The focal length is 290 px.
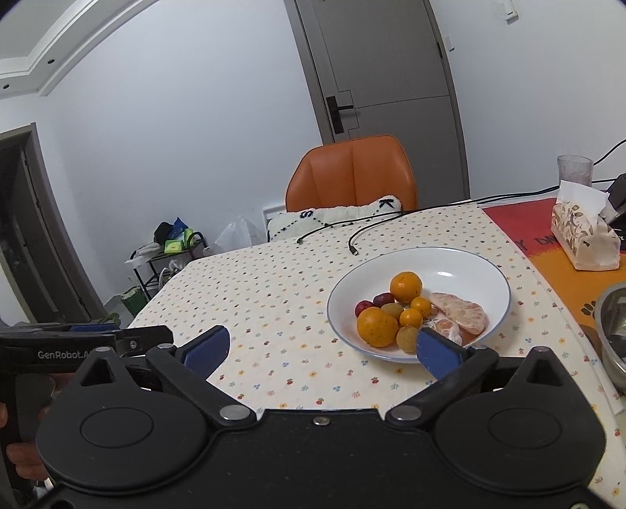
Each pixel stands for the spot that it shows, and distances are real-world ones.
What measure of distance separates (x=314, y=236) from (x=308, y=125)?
1269mm

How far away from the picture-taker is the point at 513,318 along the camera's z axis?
27.1 centimetres

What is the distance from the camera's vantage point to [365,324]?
285mm

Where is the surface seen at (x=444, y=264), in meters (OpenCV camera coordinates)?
(0.161, 0.008, 0.363)

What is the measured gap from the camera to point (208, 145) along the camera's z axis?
1.739 metres

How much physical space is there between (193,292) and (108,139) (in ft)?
6.908

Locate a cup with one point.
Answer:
(573, 171)

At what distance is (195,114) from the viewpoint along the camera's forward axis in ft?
5.383

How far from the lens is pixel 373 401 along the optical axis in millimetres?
240

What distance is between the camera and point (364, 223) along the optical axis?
2.109 ft

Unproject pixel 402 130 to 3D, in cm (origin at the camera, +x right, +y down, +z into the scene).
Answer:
(49.1, -77.8, 161.8)

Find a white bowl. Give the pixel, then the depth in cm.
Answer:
(462, 261), 34.5 cm

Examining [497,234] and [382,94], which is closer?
[497,234]

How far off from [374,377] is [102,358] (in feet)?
0.804

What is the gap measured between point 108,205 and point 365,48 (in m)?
2.279

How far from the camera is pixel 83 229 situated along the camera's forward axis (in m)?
2.072

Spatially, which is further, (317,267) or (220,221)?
(220,221)

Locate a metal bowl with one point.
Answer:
(612, 333)

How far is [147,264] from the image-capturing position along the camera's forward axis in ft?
6.707

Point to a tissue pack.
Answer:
(585, 239)

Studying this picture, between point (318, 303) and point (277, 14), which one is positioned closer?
point (318, 303)
